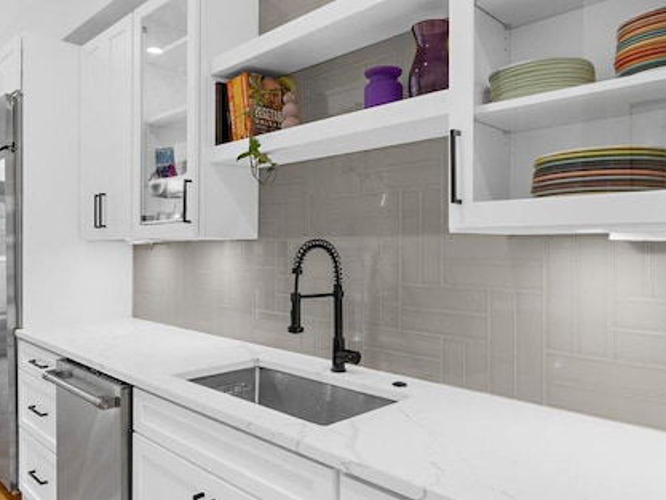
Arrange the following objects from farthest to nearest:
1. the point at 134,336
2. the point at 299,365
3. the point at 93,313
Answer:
1. the point at 93,313
2. the point at 134,336
3. the point at 299,365

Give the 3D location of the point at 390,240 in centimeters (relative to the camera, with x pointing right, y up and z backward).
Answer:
(19, 3, -189)

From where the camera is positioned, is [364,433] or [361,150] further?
[361,150]

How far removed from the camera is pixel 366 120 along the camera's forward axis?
162 cm

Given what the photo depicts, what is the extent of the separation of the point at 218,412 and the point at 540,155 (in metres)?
0.97

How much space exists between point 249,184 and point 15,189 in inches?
49.8

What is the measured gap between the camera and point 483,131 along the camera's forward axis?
1305 mm

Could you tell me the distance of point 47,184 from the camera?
274cm

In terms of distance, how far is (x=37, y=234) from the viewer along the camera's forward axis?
2.70 m

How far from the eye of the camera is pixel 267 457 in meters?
1.31

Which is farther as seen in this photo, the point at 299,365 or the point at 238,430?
the point at 299,365

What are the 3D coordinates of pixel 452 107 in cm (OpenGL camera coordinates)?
(27, 33, -133)

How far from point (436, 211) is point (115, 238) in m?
1.58

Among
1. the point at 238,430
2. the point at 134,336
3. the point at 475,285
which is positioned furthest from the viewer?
the point at 134,336

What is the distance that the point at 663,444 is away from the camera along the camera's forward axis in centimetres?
127

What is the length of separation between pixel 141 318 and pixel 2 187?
98cm

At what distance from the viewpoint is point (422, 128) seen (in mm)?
1609

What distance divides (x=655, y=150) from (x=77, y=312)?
8.97 ft

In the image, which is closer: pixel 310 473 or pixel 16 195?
pixel 310 473

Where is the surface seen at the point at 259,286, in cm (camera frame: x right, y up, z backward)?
(-31, -15, -235)

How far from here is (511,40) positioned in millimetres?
1377

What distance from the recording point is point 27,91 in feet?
8.81

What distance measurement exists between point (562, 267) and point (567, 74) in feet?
1.67
